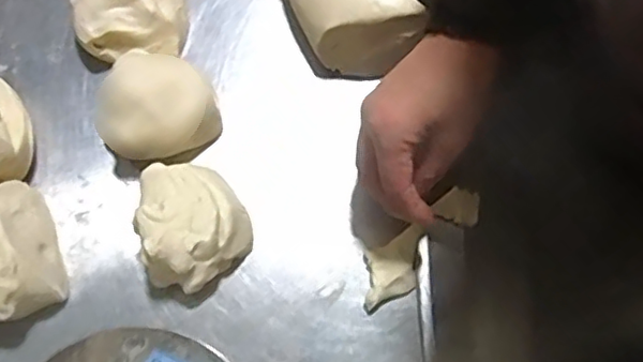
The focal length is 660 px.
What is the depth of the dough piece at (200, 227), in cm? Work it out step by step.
Edges: (189, 163), (189, 293)
True size ~ 9.7 cm
Apparent size = 293 - 163 = 130 px
Depth = focal length * true size / apparent size = 660 * 9.7 / 130 = 49.2 cm
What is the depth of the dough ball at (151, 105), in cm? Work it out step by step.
Edges: (95, 115), (221, 116)
True size ~ 9.9 cm
Apparent size = sqrt((221 - 95)**2 + (116 - 115)**2) = 126 px
Depth = focal length * true size / apparent size = 660 * 9.9 / 126 = 51.9 cm
